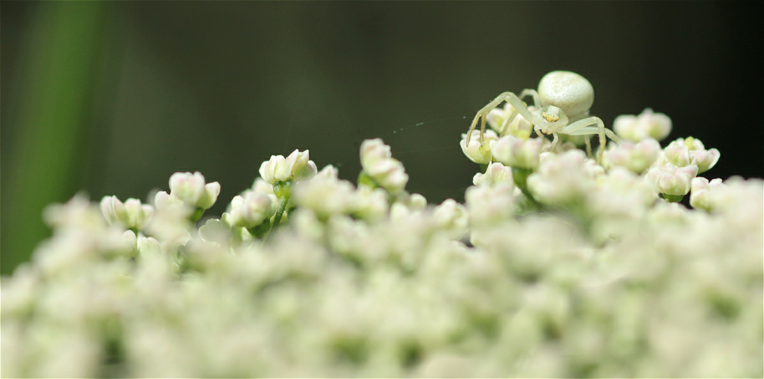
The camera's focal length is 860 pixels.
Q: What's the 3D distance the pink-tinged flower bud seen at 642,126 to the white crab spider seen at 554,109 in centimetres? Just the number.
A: 1.0
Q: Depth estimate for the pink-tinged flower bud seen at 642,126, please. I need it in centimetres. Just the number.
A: 8.9
